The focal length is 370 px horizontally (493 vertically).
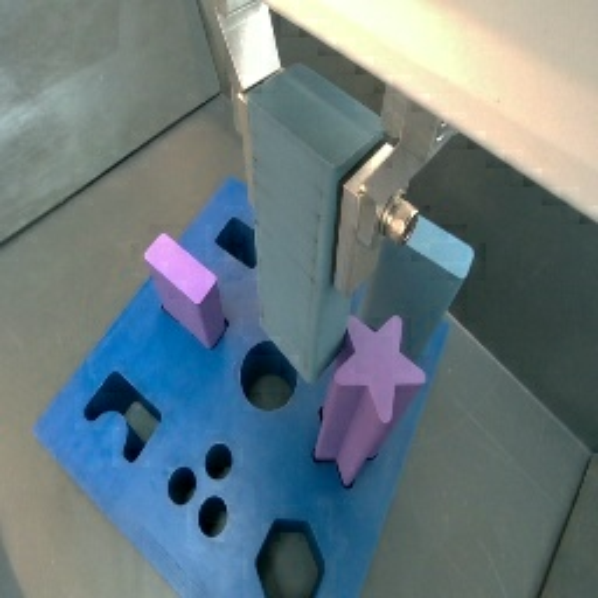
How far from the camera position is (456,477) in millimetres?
301

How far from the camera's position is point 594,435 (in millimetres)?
307

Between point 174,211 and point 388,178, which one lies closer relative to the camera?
point 388,178

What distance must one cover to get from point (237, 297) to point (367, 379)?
16.0 centimetres

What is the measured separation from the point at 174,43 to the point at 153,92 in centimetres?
5.6

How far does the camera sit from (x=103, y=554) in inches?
10.62

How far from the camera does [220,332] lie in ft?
0.95

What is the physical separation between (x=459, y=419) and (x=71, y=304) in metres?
0.37

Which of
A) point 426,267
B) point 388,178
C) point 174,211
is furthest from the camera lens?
point 174,211

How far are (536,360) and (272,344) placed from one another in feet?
0.77

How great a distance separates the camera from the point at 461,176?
1.042ft

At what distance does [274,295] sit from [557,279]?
0.26 metres

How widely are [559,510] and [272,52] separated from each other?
1.114ft

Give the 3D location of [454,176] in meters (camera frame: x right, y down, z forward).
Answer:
(0.144, -0.082, 0.322)

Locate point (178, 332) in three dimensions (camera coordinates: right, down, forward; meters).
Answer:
(-0.090, 0.020, 0.290)

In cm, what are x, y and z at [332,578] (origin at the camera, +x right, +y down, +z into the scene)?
(2.5, 13.1, 22.6)

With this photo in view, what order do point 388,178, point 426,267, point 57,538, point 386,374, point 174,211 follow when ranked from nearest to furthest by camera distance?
point 388,178 → point 386,374 → point 426,267 → point 57,538 → point 174,211

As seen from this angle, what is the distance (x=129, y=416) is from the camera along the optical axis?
12.04 inches

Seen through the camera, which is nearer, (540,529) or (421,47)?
(421,47)

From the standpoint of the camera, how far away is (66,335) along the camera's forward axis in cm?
34.0

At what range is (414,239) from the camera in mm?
207

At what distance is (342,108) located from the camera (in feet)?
0.39

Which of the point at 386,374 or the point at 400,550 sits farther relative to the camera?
the point at 400,550
